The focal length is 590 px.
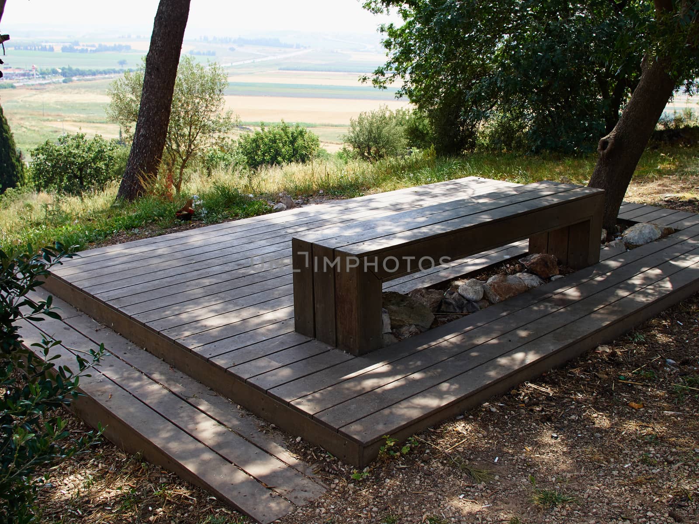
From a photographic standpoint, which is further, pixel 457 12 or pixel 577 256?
pixel 457 12

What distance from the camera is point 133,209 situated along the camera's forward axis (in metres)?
6.54

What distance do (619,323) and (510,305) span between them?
2.03ft

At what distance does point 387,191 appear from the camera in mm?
6926

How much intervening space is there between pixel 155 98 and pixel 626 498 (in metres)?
7.44

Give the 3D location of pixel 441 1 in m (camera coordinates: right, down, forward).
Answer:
(1.39, -3.92, 8.84)

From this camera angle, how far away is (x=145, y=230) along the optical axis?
18.6ft

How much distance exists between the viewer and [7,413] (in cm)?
172

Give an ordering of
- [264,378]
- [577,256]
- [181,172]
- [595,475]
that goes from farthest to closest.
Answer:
[181,172] > [577,256] > [264,378] > [595,475]

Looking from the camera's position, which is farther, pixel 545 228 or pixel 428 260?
pixel 545 228

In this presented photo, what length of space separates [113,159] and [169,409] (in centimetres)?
1857

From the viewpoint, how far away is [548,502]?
6.95ft

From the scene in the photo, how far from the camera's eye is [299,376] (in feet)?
8.91

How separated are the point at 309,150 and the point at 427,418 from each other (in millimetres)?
21449

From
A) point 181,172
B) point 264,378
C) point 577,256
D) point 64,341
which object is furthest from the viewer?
point 181,172

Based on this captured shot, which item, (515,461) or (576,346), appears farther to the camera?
(576,346)

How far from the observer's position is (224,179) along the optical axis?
7625 millimetres

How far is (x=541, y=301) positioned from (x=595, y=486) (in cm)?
156

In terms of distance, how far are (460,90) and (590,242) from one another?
702cm

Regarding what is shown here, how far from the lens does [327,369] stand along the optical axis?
2.79 m

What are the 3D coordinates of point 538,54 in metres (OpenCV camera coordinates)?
(2.73, -3.01, 8.50)

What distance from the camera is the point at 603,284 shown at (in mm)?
3875

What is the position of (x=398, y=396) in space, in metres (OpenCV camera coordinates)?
(0.22, 0.59, 2.58)
